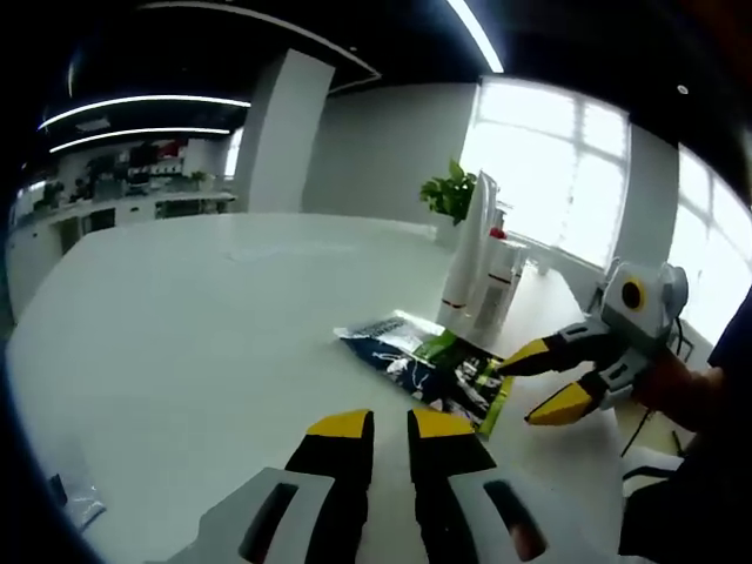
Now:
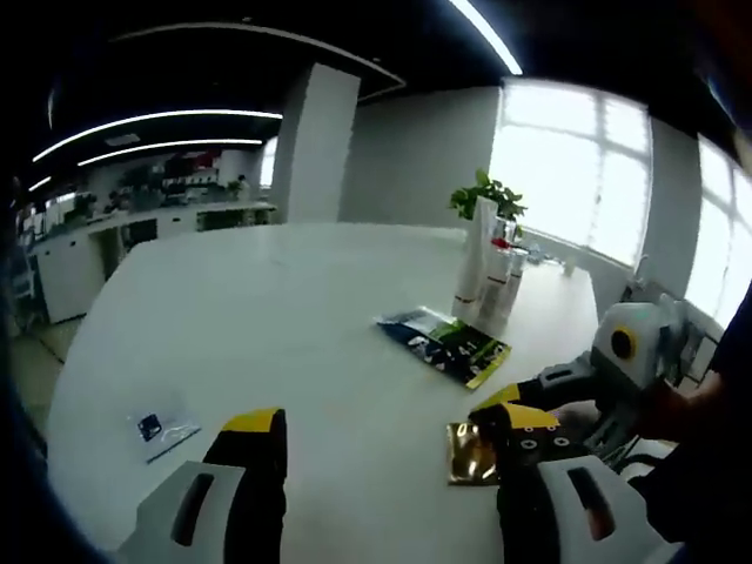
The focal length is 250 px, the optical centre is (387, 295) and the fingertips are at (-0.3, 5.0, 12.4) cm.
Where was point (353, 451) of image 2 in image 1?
out of view
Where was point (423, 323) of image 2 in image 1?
[403, 337]
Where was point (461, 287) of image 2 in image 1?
[451, 288]
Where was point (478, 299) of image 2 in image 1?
[472, 303]
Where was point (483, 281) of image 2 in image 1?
[481, 280]
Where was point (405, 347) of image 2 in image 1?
[382, 372]
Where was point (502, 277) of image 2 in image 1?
[506, 276]
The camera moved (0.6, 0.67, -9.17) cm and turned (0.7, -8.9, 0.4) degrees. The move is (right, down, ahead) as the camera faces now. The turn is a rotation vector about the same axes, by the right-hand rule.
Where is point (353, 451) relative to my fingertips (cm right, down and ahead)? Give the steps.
Match in image 1: out of view, so can't triangulate
Estimated depth ≈ 14.7 cm
Right of the camera ≈ -2.4 cm
Down from the camera ≈ 10.7 cm
From the fingertips = (right, down, depth) - fingertips = (-2.4, 10.7, 14.7) - (-0.3, 5.0, 12.4) = (-2.1, 5.7, 2.3) cm
Between the fingers? no
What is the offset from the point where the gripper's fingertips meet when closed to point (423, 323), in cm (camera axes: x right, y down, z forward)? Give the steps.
Match in image 1: (403, 337)
Lens distortion: small
Corrected for the turn = (403, 337) rotated by (-0.7, 8.9, -0.4) degrees = (443, 341)
Parallax in x = 443 - 423 = 20 px
Pixels from centre = 443 - 387 = 56 px
Depth = (focal length × move right - pixels from centre × move ahead) / parallax = (250 × 0.6 - 56 × (-9.17)) / 20 = (150 - (-513.52)) / 20 = 663.52 / 20 = 33.2 cm
Right of the camera = (x - centre x) × depth / focal length = (423 - 387) × 33.2 / 250 = 4.8 cm
Down from the camera = (y - centre y) × depth / focal length = (323 - 295) × 33.2 / 250 = 3.7 cm
From the fingertips = (right, down, depth) - fingertips = (4.8, 3.7, 33.2) - (-0.3, 5.0, 12.4) = (5.1, -1.3, 20.8) cm
Between the fingers? no
